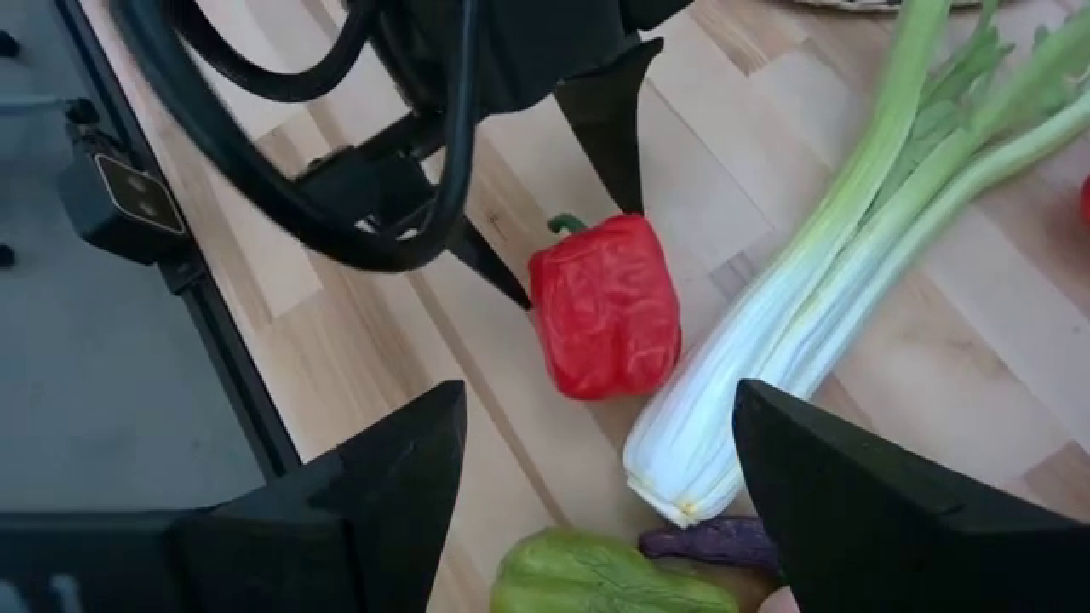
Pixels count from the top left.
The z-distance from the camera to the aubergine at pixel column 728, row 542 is 9 inches.
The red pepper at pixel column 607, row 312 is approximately 2 inches in width.
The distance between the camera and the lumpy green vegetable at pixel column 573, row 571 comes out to 9 inches.
